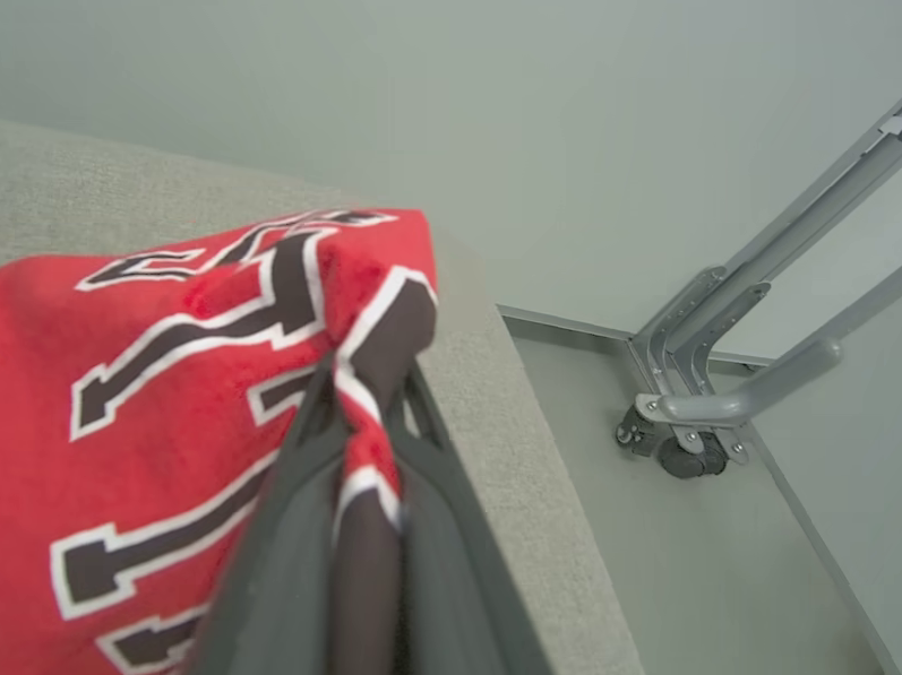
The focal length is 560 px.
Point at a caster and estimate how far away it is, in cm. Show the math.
Pixel: (680, 463)
Edges: (659, 461), (724, 451)
Apparent span = √((724 − 659)² + (461 − 451)²) = 66 px
Real span ≈ 9.2 cm
Depth = focal length × real span ÷ apparent span = 560 × 9.2 ÷ 66 = 78.1 cm
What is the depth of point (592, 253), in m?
0.784
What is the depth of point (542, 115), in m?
0.620
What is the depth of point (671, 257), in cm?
81.0
